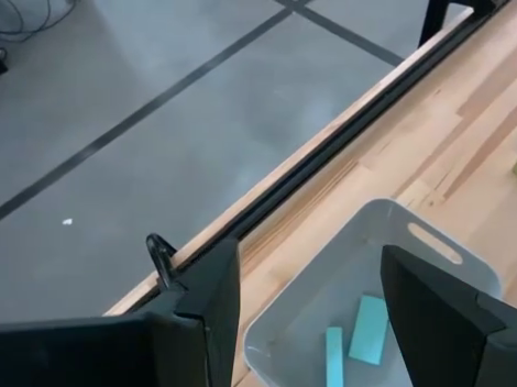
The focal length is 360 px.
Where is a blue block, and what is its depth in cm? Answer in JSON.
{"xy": [372, 319], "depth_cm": 34.7}
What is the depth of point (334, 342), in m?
0.326
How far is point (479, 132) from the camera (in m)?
0.459
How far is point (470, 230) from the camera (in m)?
0.398
